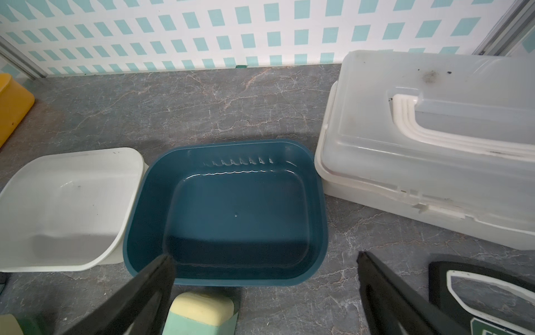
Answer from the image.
* **TCP line-up move for the white bin at x=426, y=149:** 14.1 cm right / 2.4 cm up
* **remaining gripper advance to the white bin at x=426, y=149:** 8.9 cm
